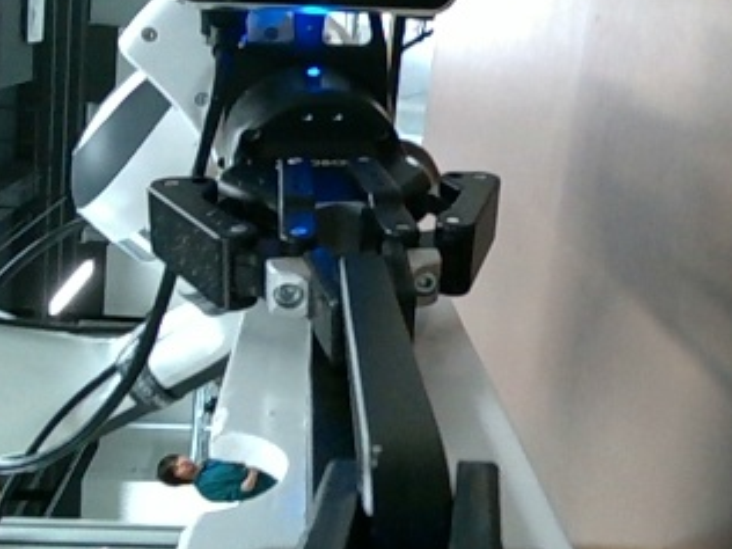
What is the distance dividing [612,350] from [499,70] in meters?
0.436

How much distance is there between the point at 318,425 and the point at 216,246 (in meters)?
0.088

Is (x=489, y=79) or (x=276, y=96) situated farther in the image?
(x=489, y=79)

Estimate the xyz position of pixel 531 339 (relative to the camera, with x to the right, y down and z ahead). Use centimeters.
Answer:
(12.9, 5.0, 69.4)

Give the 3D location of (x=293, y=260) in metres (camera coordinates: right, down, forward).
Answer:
(-0.021, -0.004, 0.265)

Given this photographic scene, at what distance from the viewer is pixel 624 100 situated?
1.711 ft

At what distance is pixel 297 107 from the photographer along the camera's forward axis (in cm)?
29.9

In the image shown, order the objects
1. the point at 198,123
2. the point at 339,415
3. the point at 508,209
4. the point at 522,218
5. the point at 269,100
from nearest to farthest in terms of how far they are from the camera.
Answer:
1. the point at 339,415
2. the point at 269,100
3. the point at 198,123
4. the point at 522,218
5. the point at 508,209

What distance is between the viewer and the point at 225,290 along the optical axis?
27.5 centimetres

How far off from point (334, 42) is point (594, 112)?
30.3 centimetres

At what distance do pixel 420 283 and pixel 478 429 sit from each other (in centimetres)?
5.9

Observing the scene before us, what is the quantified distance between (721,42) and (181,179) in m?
0.252

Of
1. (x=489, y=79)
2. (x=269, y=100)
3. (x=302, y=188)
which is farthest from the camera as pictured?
(x=489, y=79)

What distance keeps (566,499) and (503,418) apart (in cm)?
39.8

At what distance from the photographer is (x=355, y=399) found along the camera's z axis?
0.552 ft

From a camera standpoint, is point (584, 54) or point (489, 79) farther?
point (489, 79)

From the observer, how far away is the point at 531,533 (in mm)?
169

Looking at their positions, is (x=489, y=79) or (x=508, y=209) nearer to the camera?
(x=508, y=209)

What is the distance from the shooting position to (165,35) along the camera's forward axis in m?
0.388

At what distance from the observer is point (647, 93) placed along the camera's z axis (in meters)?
0.484

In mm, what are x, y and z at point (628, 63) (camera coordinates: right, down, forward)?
(157, -126, 516)

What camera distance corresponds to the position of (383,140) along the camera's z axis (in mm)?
303

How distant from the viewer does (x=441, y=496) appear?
0.144m
